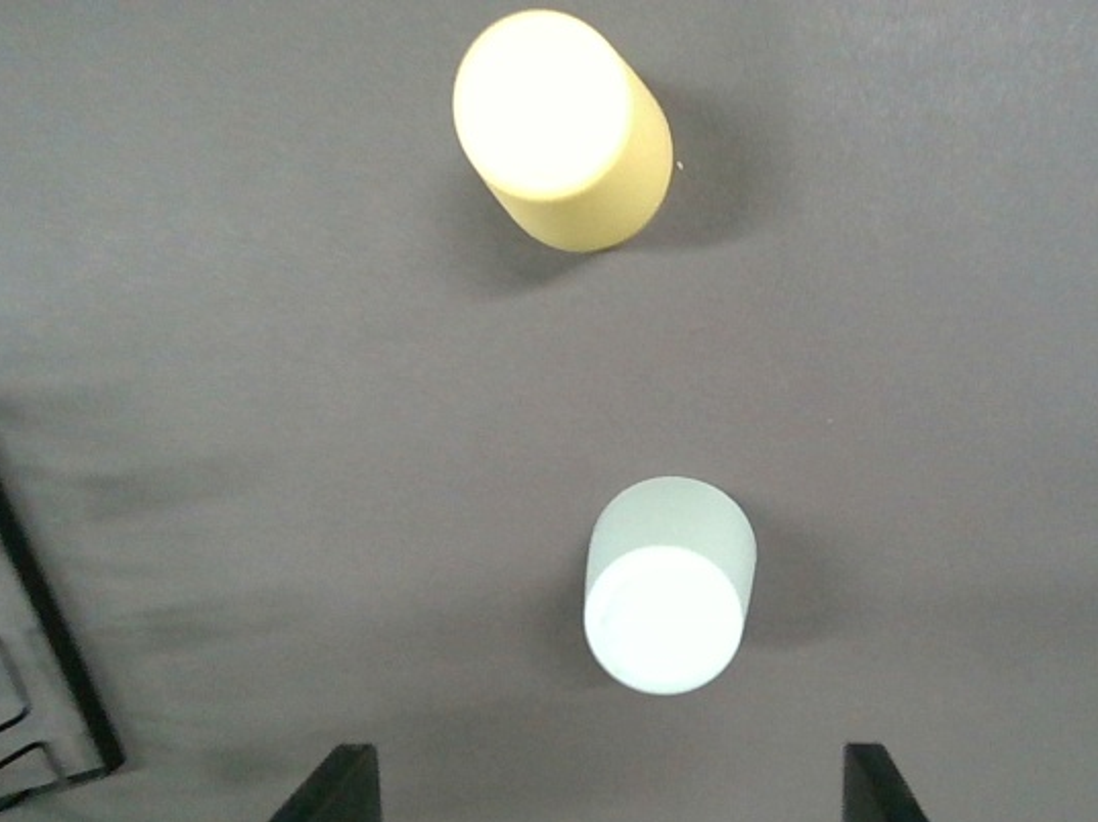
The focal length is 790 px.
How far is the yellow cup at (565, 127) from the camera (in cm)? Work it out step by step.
Real span ≈ 6.1 cm
Edge pixels: (486, 187), (637, 74)
Span in the image = √((637 − 486)² + (187 − 74)²) = 189 px
Distance = focal length × real span ÷ span in the image = 790 × 6.1 ÷ 189 = 25.5 cm
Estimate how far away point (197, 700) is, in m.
0.390
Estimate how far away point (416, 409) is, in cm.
35.4
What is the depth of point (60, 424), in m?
0.363
